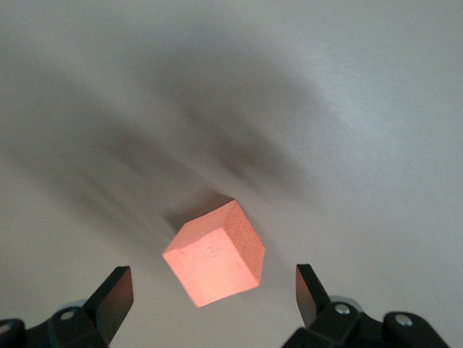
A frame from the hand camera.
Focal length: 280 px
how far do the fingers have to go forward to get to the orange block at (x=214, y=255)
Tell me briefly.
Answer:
6.1 centimetres more.
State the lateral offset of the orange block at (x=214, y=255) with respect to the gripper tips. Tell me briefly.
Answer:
0.4 centimetres to the left.
